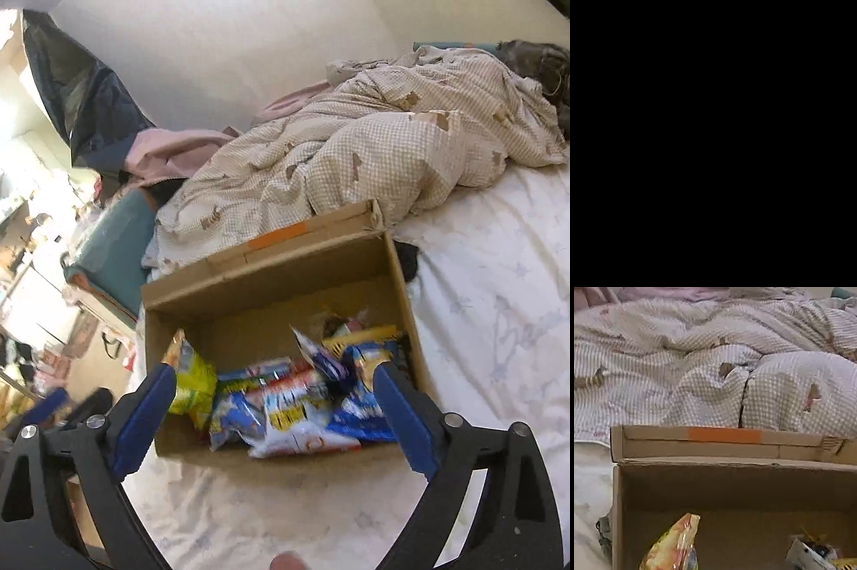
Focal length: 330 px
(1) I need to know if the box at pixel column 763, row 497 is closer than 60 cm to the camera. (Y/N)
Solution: Y
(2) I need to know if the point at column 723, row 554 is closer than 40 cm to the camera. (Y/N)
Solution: Y
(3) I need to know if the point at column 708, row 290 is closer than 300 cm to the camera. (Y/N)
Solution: Y
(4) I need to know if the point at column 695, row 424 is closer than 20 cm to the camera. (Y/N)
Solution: N
